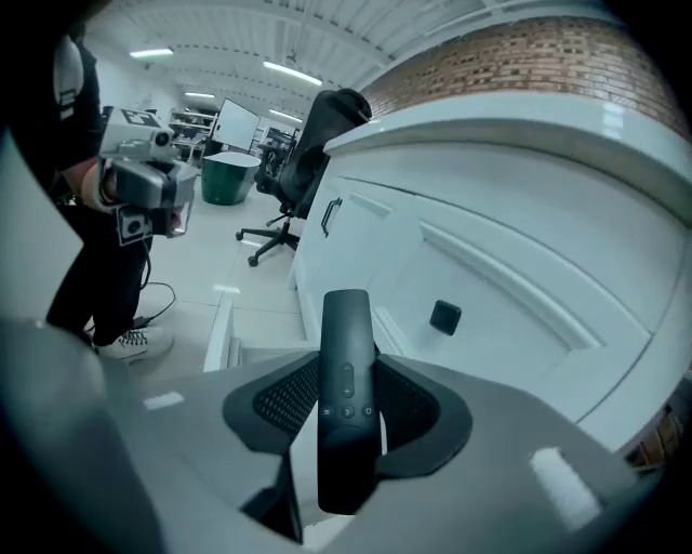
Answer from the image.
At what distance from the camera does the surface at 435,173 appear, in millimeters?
Depth: 190 mm.

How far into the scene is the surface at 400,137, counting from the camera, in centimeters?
24.0 cm or so.

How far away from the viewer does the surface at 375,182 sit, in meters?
0.318 m or so.

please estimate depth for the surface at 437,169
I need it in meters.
0.187 m from the camera.

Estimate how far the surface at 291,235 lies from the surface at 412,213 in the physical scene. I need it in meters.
Estimated: 1.216 m.

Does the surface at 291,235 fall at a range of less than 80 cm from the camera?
No

